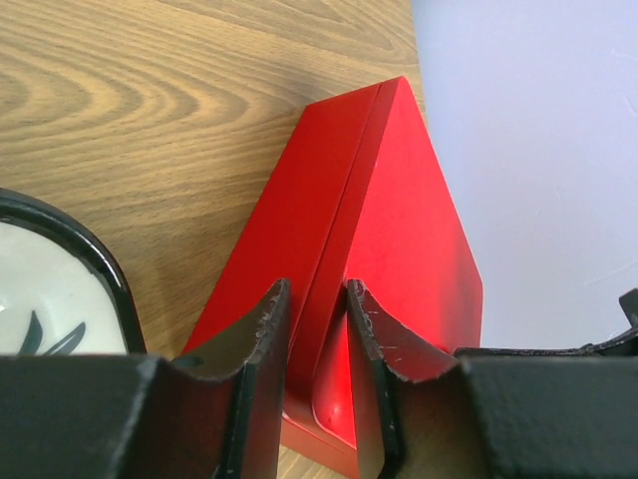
| estimated depth of point [458, 309] | 31.1 centimetres |
| point [434, 401] distance from lens | 4.4 centimetres |
| depth of point [246, 87] | 21.0 centimetres |
| depth reading for point [269, 418] | 8.5 centimetres |
